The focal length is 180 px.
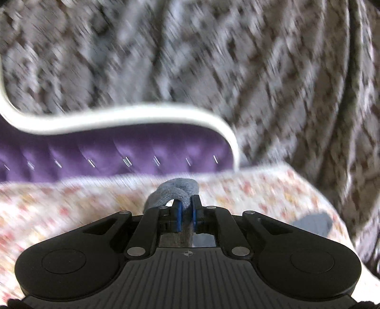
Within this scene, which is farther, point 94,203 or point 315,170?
point 315,170

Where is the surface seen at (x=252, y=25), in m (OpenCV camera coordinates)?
(0.202, -0.416, 0.407)

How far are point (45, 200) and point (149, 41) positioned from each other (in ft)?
1.452

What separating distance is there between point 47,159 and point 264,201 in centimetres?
59.2

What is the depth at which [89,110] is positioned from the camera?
396mm

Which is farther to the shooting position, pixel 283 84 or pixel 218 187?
pixel 283 84

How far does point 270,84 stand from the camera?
51.5cm

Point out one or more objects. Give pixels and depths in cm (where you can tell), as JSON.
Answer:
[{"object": "sweater", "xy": [311, 224], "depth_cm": 35.4}, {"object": "grey sleeve cuff", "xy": [176, 190]}, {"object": "cover", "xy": [59, 209], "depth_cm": 27.6}]

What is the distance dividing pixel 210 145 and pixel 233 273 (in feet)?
1.634

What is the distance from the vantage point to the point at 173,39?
14.94 inches

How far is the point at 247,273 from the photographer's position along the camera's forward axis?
0.049 metres

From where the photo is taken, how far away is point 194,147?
20.27 inches

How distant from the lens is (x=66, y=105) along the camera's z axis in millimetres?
387

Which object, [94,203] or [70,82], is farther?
[70,82]

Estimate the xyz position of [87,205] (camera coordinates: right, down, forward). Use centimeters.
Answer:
(-20.1, 9.3, 31.0)

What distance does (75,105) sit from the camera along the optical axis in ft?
1.261

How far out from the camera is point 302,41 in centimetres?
44.2

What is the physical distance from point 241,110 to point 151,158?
1.132ft
